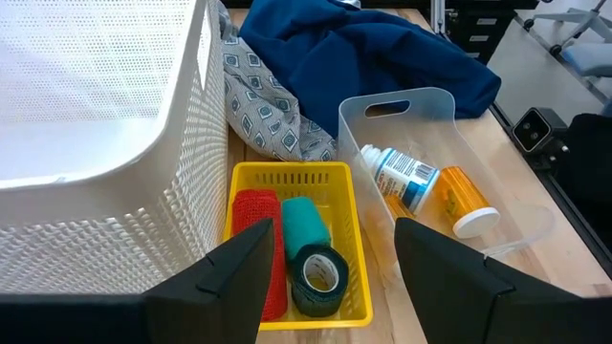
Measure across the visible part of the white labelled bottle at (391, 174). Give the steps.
Real size ≈ 7.3 cm
Opposite edges: (365, 161), (430, 193)
Size in the image = √((430 − 365)² + (193 − 161)²) = 72 px
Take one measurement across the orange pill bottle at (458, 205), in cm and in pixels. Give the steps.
Real size ≈ 4.1 cm
Opposite edges: (447, 215), (477, 189)
Size in the image = √((477 − 447)² + (215 − 189)²) = 40 px
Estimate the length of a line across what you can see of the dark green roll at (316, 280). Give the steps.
Real size ≈ 4.3 cm
Opposite edges: (293, 280), (347, 280)
Size in the image = 347 − 293 = 54 px
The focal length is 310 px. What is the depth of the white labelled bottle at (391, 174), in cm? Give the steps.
Depth = focal length × real size / size in the image = 310 × 7.3 / 72 = 31.4 cm
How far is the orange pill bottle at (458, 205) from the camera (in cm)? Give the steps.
Depth = focal length × real size / size in the image = 310 × 4.1 / 40 = 31.8 cm
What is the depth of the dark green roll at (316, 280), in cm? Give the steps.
Depth = focal length × real size / size in the image = 310 × 4.3 / 54 = 24.7 cm
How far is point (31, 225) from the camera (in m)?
0.09
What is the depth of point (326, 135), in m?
0.37
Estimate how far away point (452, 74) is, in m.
0.43
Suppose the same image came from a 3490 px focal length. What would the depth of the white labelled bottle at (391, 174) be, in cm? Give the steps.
Depth = focal length × real size / size in the image = 3490 × 7.3 / 72 = 353.8 cm
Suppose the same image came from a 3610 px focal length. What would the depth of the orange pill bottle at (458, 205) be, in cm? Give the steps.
Depth = focal length × real size / size in the image = 3610 × 4.1 / 40 = 370.0 cm
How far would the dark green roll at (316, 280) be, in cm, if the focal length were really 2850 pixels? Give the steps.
Depth = focal length × real size / size in the image = 2850 × 4.3 / 54 = 226.9 cm
